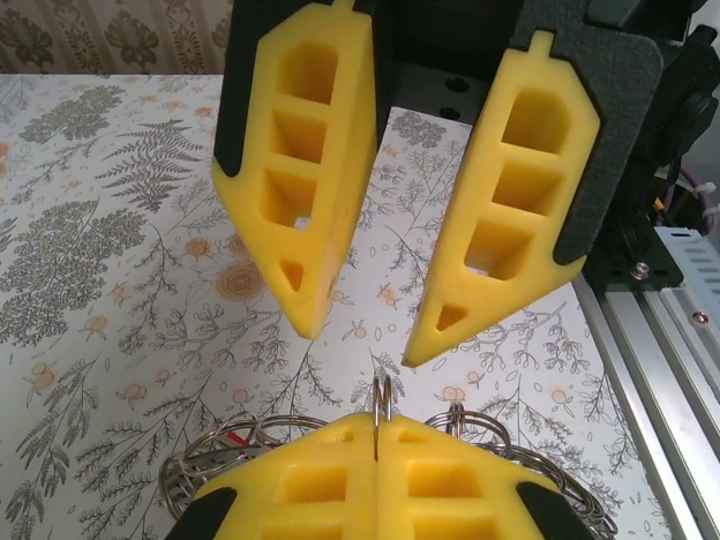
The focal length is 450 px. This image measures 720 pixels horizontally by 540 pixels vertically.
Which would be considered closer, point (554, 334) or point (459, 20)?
point (459, 20)

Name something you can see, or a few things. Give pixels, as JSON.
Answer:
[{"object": "wire keyring", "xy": [382, 399]}]

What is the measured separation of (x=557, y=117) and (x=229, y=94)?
6.1 centimetres

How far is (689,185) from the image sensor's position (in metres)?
0.42

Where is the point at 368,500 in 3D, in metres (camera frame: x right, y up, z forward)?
(0.001, -0.031, 0.061)

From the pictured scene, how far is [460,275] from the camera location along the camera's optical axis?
0.08 meters

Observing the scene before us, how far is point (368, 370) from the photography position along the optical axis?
0.30 meters

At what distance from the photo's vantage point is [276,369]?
29.7cm

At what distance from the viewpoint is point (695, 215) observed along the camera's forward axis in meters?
0.40

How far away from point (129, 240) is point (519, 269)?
0.37 m

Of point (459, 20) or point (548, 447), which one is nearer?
point (459, 20)

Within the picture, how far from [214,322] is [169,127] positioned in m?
0.28

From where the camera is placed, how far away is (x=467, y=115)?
5.28 inches

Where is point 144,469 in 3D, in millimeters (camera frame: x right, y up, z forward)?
(-122, -113, 255)

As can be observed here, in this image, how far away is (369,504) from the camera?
0.06 metres

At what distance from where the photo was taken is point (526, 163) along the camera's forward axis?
7.9 centimetres

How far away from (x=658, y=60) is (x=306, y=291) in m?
0.07

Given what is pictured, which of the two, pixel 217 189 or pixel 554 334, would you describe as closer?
pixel 217 189
